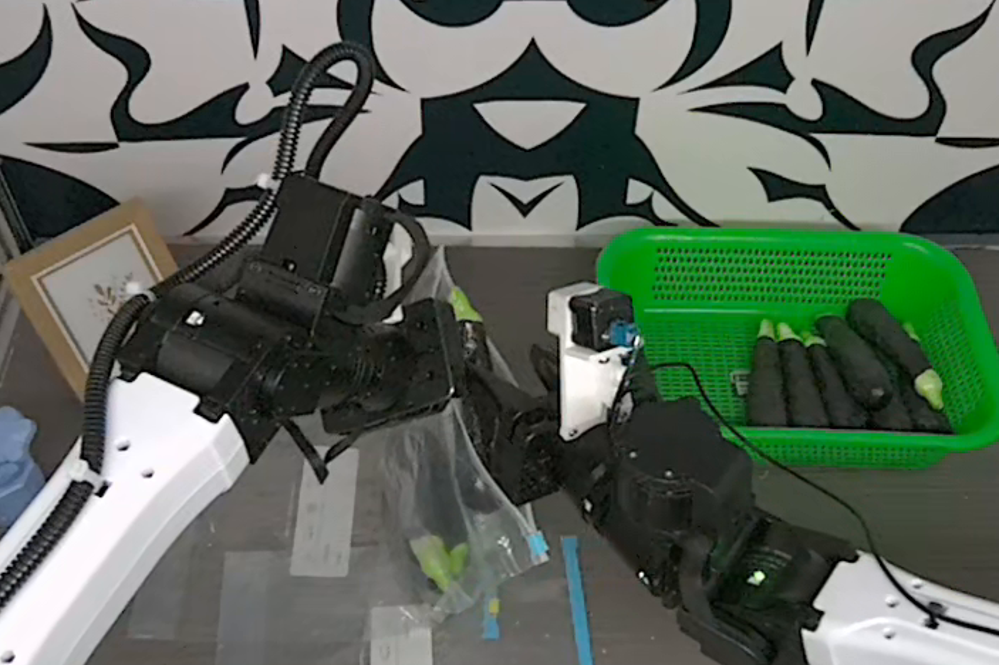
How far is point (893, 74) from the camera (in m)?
1.108
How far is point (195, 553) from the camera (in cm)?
98.5
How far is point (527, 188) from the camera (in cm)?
121.6
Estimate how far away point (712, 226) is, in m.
1.263
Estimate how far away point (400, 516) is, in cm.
89.3
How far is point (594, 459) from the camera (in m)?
0.658
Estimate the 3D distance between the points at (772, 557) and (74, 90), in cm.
86.3
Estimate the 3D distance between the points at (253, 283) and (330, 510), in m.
0.473
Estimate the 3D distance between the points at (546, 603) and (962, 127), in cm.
68.7
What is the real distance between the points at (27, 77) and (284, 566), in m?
0.565
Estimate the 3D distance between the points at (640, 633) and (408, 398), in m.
0.386
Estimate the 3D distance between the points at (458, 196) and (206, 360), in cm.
75.3
